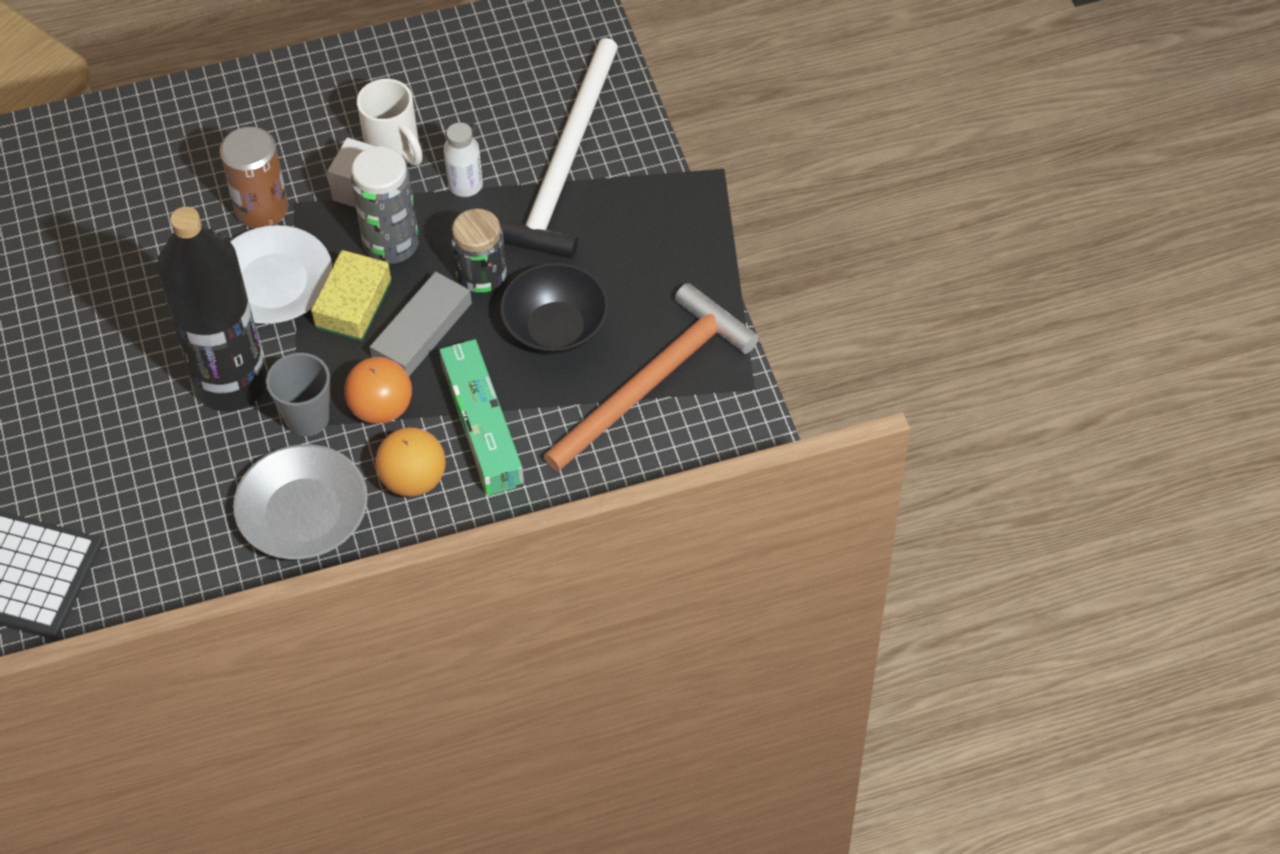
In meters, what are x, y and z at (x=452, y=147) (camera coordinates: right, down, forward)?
(-0.226, -0.338, 2.941)

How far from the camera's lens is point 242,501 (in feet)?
9.02

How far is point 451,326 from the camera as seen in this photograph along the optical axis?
9.509ft

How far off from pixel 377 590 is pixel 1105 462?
178.5cm

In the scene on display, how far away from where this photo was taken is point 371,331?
289.7 centimetres

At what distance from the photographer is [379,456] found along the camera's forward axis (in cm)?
273.7

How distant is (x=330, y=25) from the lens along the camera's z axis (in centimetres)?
431.5

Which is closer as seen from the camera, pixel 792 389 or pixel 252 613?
pixel 252 613

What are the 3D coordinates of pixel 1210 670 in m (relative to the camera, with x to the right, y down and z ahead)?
(0.843, 0.360, 3.599)

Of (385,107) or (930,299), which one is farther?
(930,299)

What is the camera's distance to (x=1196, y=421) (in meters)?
3.84

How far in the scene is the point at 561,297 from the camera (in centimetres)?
291.0

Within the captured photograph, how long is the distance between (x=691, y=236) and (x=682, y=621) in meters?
0.61

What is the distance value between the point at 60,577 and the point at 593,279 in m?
0.70

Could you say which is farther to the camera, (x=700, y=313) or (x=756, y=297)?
(x=756, y=297)

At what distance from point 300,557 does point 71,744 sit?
1.352 feet

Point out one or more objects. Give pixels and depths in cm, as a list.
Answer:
- mug (389, 118): 305.1 cm
- box (481, 417): 278.2 cm

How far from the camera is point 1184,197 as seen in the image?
4078 mm
